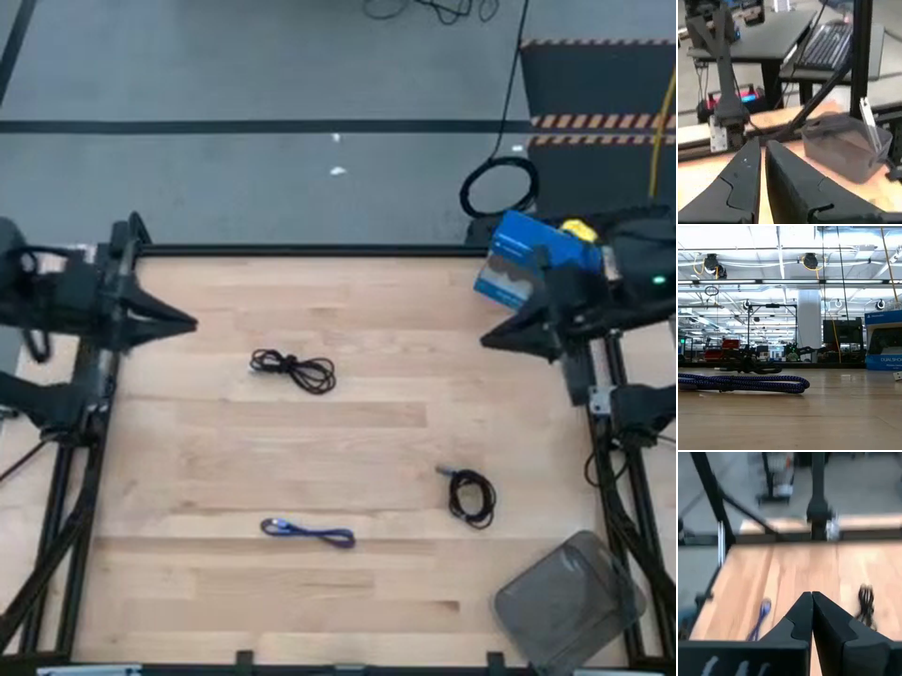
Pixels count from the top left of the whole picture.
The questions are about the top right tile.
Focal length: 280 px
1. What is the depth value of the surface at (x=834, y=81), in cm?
Maybe 79.6 centimeters.
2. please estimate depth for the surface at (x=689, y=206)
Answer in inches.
That's 2.3 inches.
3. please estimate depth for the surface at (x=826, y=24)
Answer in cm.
141.7 centimeters, roughly.
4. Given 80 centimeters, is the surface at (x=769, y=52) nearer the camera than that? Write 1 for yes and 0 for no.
0
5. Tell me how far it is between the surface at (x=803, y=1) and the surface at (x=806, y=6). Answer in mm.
Around 330 millimeters.
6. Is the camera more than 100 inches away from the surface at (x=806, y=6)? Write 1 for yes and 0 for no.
1
